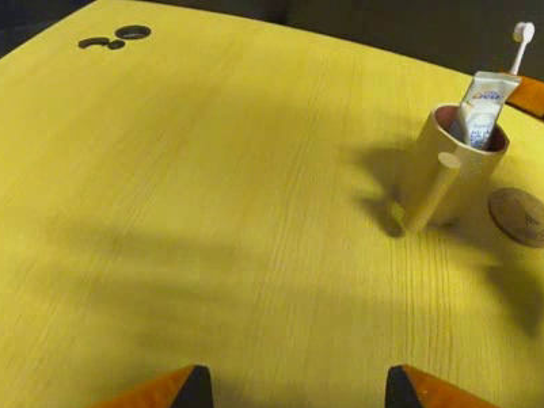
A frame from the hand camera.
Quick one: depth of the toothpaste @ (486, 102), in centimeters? The depth is 29.8 centimeters.
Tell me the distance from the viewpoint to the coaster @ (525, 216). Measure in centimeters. 42.1 centimeters.
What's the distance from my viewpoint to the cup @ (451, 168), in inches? Somewhere near 11.8 inches.
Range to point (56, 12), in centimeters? It's 61.3 centimeters away.
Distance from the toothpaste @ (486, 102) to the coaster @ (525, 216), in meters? Around 0.199 meters.
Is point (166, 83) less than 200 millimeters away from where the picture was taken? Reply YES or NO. NO
